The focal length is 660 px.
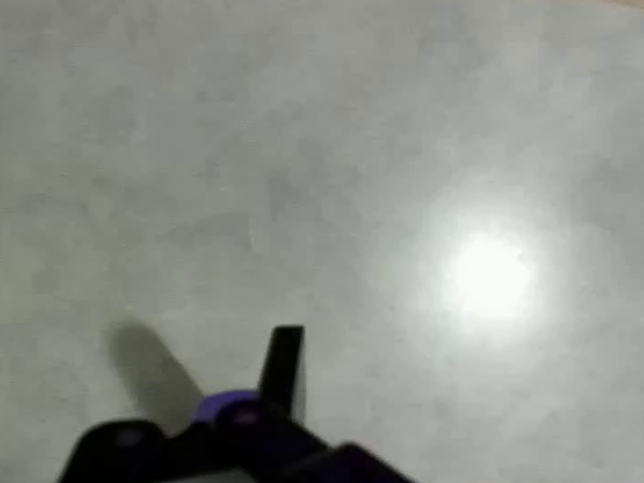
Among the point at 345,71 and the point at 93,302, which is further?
the point at 93,302

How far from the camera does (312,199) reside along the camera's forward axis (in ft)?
1.633

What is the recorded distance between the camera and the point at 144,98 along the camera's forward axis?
48.5cm

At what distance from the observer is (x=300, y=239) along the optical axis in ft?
1.683

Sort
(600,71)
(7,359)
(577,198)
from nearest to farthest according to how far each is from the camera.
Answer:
(600,71)
(577,198)
(7,359)

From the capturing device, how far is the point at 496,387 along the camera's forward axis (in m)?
0.544

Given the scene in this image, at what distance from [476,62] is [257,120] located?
0.512 feet

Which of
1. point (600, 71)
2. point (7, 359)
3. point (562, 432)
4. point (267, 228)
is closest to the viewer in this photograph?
point (600, 71)

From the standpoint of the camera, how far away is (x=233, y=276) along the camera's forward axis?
536mm

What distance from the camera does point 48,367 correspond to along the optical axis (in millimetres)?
602

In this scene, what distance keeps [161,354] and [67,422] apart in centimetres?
13.0

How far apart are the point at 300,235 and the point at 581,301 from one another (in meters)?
0.222

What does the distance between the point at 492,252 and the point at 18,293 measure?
392mm

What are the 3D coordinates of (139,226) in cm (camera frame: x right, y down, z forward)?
(-14.1, -1.1, 52.9)

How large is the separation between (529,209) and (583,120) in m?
0.072

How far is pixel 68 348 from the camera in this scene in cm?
59.0

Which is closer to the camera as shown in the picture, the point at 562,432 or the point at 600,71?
the point at 600,71

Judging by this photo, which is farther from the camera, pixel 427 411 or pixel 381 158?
pixel 427 411

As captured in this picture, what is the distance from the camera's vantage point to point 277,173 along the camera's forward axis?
493mm

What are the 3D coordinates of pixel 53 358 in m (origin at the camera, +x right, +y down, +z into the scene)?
(-0.235, 0.104, 0.596)

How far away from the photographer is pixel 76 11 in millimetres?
467

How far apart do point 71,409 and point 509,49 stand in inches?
19.14

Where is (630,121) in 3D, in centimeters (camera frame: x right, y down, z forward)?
(20.8, -8.1, 43.8)
